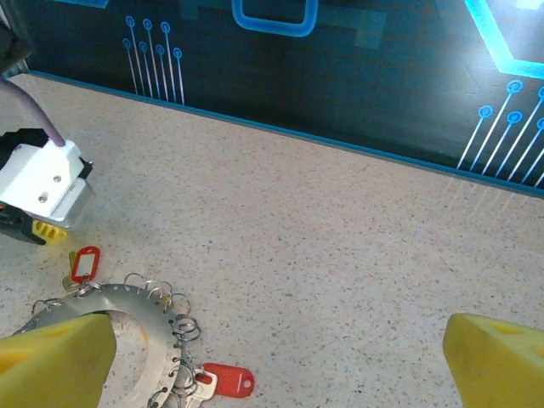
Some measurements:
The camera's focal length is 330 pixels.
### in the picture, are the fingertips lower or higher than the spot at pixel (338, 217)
Lower.

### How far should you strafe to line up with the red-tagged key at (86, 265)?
Left by 19.5 centimetres.

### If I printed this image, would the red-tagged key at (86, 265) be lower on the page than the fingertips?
No.

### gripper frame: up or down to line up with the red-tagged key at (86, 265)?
Down.

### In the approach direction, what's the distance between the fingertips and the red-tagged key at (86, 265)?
Around 21.0 centimetres.

